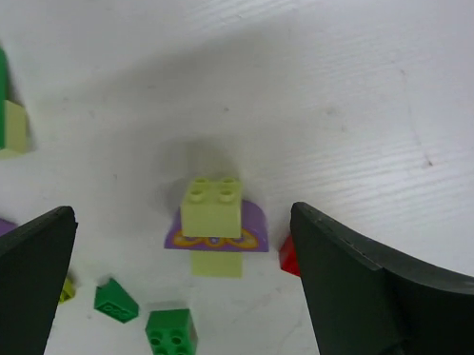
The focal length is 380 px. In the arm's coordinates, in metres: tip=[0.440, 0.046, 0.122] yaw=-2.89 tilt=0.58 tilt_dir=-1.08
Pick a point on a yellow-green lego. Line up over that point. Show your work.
Yellow-green lego: pixel (210, 207)
Going straight down, the gripper lands at: (210, 148)
Error right in the picture: about 0.005 m
Error up in the picture: about -0.019 m
Picture right, in the arm's axes = (cos(yaw), sin(yaw)) = (cos(-2.89), sin(-2.89)) = (-0.969, -0.249)
Picture up, in the arm's axes = (-sin(yaw), cos(yaw)) = (0.249, -0.969)
Move = error right * picture right + error up * picture up = 0.005 * (-0.969, -0.249) + (-0.019) * (0.249, -0.969) = (-0.010, 0.017) m
Target = tip + move = (0.440, 0.046) + (-0.010, 0.017) = (0.430, 0.063) m
Length of the move = sqrt((-0.010)^2 + 0.017^2) = 0.01972 m
Lined up to begin with (within 0.02 m)? 0.01972 < 0.02, so yes
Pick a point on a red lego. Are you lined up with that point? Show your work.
Red lego: pixel (289, 265)
Going straight down, the gripper lands at: (210, 148)
Error right in the picture: about 0.052 m
Error up in the picture: about -0.073 m
Picture right, in the arm's axes = (cos(yaw), sin(yaw)) = (cos(-2.89), sin(-2.89)) = (-0.969, -0.249)
Picture up, in the arm's axes = (-sin(yaw), cos(yaw)) = (0.249, -0.969)
Move = error right * picture right + error up * picture up = 0.052 * (-0.969, -0.249) + (-0.073) * (0.249, -0.969) = (-0.069, 0.058) m
Target = tip + move = (0.440, 0.046) + (-0.069, 0.058) = (0.371, 0.104) m
Length of the move = sqrt((-0.069)^2 + 0.058^2) = 0.090 m
Lined up (within 0.02 m)? 0.090 >= 0.02, so no
